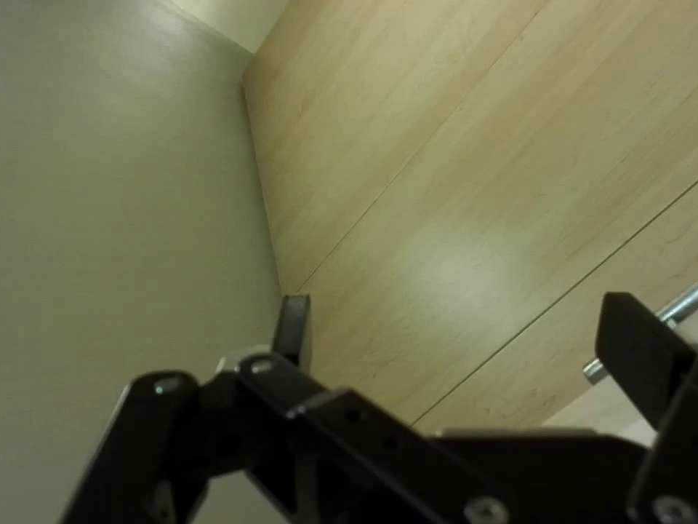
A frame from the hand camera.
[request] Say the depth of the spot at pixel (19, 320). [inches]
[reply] The camera is 29.5 in from the spot at pixel (19, 320).
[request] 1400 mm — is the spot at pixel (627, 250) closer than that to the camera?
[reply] yes
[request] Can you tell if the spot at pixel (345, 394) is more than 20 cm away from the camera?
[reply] no
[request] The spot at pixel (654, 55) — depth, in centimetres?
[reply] The camera is 63.4 cm from the spot at pixel (654, 55).
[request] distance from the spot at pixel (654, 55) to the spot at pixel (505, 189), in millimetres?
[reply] The distance is about 235 mm.
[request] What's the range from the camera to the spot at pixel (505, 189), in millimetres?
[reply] It's roughly 746 mm from the lens.
